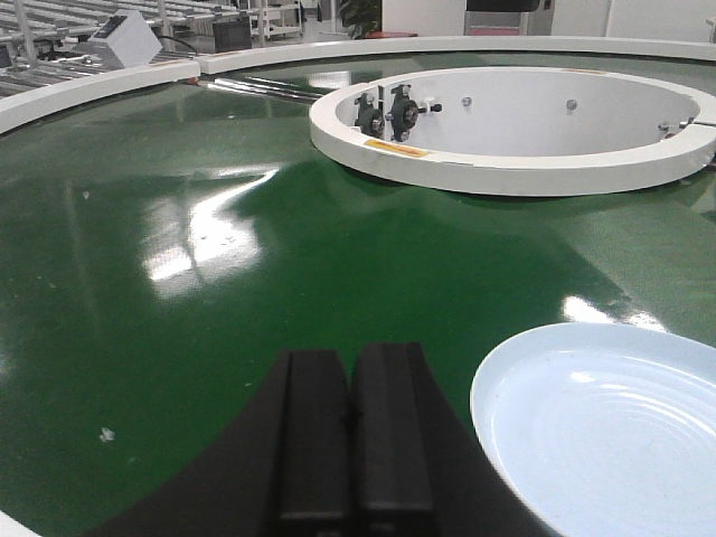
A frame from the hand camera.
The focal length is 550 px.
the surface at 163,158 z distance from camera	77cm
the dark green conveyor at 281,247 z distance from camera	51cm
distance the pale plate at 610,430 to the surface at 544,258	20cm
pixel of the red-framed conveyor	Not in view
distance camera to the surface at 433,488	8cm
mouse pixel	Not in this picture
